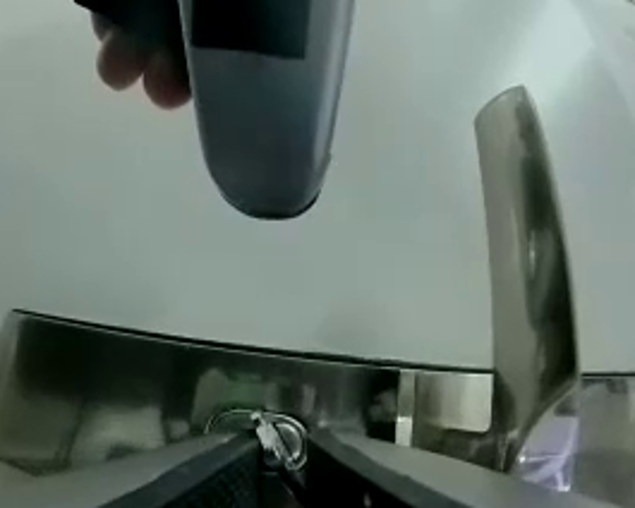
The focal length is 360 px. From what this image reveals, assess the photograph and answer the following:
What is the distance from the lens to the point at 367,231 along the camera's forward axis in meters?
0.167

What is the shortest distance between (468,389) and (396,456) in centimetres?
5.2

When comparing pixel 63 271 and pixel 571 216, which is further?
pixel 571 216

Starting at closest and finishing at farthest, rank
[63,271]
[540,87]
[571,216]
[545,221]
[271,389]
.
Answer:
[545,221], [271,389], [63,271], [571,216], [540,87]

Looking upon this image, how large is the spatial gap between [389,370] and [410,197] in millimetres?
86

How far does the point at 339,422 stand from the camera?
0.121m

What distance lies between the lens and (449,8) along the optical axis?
24.6cm

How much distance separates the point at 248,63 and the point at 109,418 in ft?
0.428

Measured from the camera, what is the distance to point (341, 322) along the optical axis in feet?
0.490

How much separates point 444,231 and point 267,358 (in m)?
0.101

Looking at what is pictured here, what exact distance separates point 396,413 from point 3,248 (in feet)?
0.659

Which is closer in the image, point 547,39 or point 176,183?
point 176,183

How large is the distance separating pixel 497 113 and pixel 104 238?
0.174m

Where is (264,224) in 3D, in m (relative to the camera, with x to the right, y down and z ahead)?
(-0.024, -0.014, 0.164)

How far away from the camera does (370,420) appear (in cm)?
12.2

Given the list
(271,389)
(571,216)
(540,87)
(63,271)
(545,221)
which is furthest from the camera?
(540,87)

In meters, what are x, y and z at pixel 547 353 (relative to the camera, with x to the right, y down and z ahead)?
(0.057, 0.024, 0.082)

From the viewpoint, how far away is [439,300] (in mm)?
157

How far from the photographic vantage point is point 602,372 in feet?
0.483

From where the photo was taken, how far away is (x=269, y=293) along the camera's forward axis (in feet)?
0.498

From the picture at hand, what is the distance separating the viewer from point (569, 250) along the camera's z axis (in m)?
0.172

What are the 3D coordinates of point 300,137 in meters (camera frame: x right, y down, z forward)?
(-0.003, -0.021, 0.064)

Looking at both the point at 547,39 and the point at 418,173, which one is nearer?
the point at 418,173
